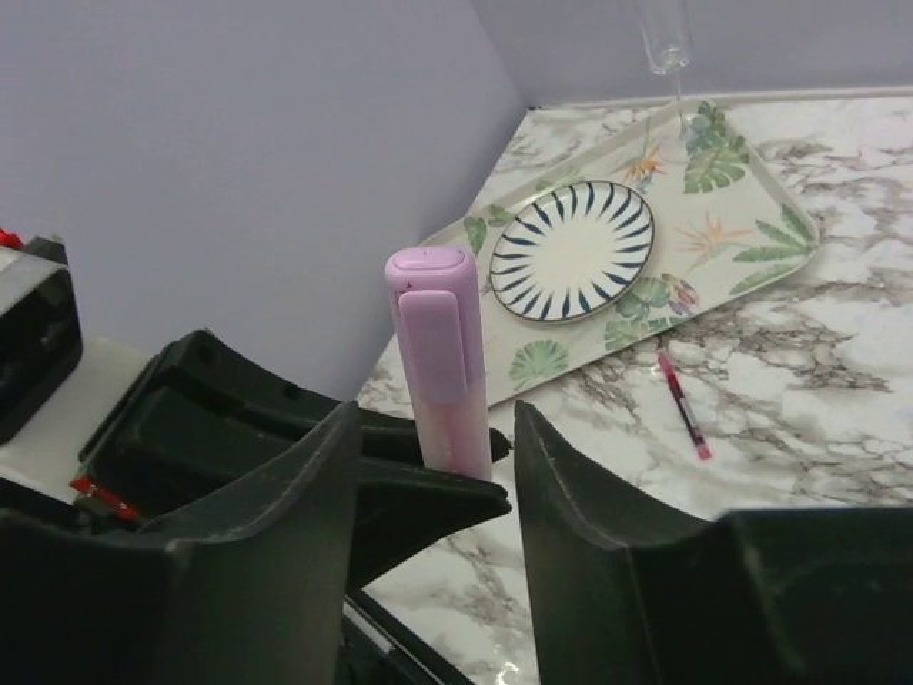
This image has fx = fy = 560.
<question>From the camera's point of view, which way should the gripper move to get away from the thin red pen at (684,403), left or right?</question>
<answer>Left.</answer>
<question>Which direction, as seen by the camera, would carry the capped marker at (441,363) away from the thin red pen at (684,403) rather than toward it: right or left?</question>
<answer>Left.</answer>
